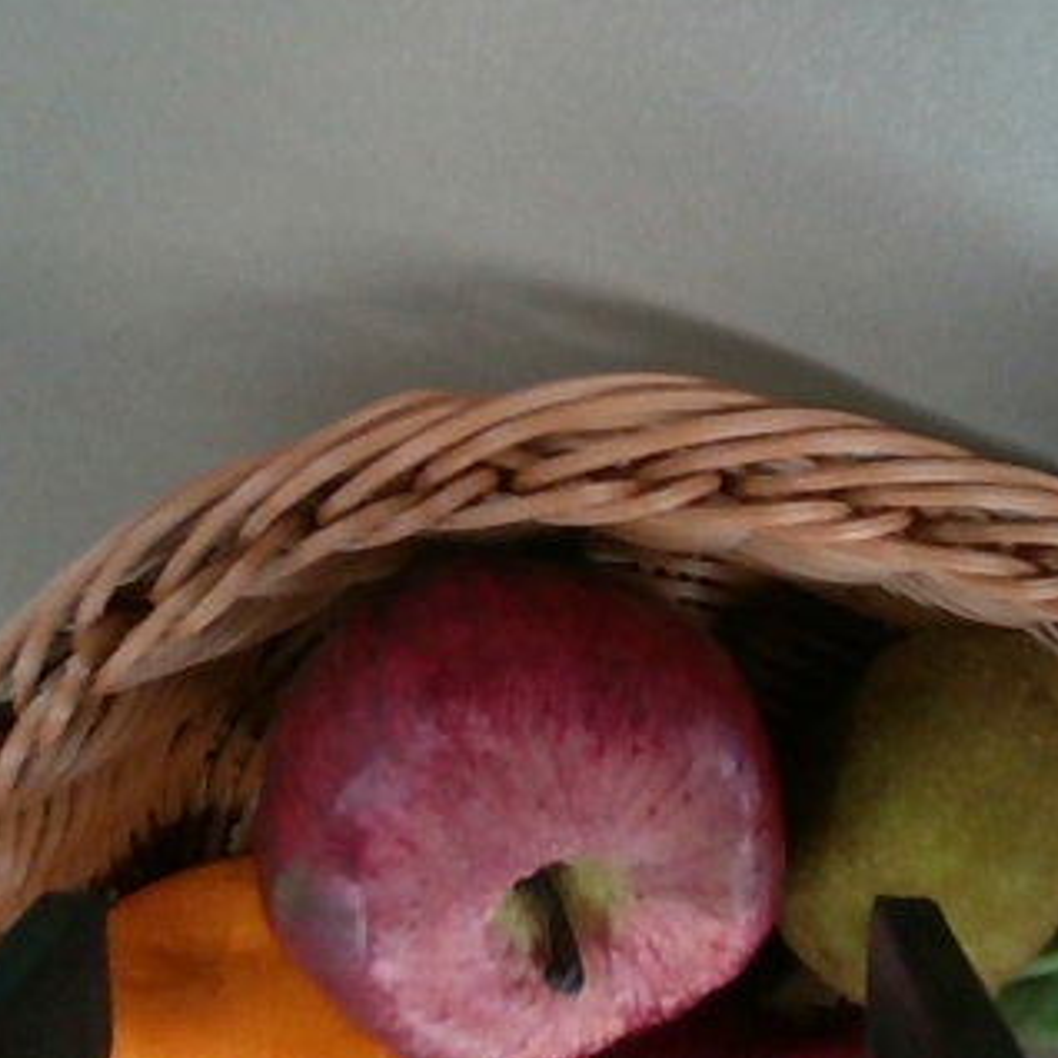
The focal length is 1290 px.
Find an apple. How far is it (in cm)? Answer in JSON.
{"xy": [517, 850], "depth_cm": 16.1}
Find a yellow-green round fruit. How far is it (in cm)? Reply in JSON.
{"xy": [969, 776], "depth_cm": 19.0}
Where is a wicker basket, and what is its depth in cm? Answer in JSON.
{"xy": [88, 760], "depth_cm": 20.2}
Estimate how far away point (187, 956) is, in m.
0.208
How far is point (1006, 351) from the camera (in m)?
0.226
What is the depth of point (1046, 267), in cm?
22.1
